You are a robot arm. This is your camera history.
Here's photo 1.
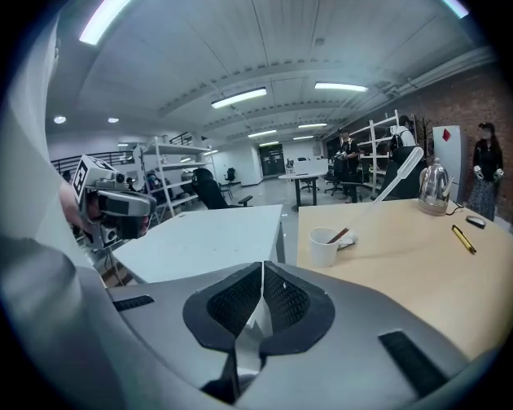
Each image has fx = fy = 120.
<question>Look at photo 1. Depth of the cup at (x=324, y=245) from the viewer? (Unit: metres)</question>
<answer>Around 0.22 m.</answer>
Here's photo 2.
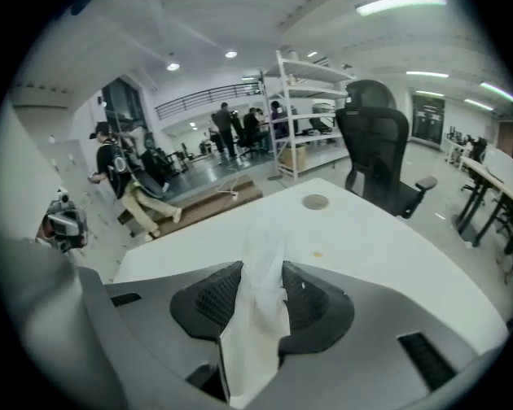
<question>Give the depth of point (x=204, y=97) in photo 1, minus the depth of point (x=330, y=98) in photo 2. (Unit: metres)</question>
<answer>0.30 m.</answer>
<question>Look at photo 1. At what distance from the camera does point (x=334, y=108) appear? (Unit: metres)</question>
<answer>Around 3.02 m.</answer>
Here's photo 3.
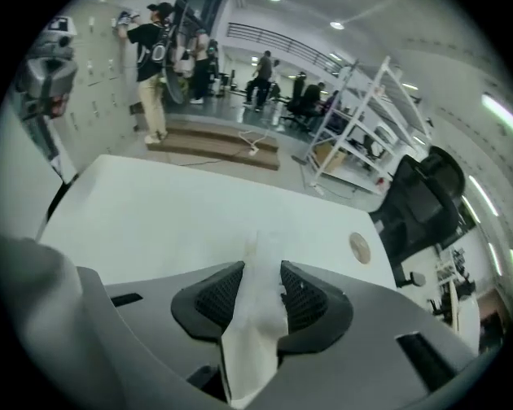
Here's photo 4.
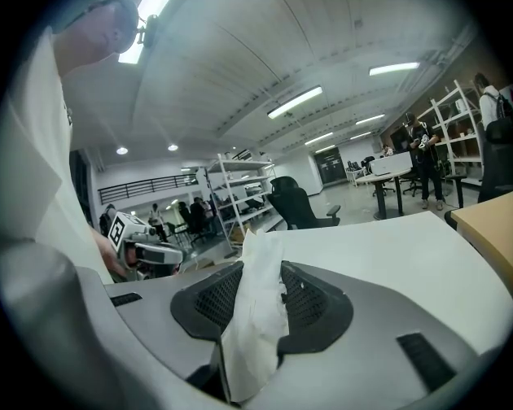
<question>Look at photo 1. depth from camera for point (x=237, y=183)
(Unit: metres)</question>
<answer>Around 5.37 m.</answer>
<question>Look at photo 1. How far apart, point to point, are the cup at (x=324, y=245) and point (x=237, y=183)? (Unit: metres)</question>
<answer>Around 5.34 m.</answer>
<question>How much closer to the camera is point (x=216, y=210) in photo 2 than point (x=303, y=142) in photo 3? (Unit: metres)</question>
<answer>0.33 m.</answer>
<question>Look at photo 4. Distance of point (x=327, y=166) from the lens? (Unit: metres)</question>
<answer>Around 4.65 m.</answer>
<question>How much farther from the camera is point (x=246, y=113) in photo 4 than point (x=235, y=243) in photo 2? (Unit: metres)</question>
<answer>2.07 m.</answer>
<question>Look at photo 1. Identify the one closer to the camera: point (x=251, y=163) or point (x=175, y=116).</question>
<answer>Point (x=175, y=116).</answer>
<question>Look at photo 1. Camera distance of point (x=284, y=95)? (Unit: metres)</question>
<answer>Around 2.65 m.</answer>
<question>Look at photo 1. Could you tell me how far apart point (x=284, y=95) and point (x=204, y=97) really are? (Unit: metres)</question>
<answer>Around 2.08 m.</answer>
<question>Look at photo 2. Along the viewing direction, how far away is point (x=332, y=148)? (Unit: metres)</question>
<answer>Around 2.66 m.</answer>
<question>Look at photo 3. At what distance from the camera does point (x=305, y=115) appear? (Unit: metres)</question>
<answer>Around 2.38 m.</answer>
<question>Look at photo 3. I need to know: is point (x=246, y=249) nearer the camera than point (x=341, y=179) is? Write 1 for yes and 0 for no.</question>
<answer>1</answer>
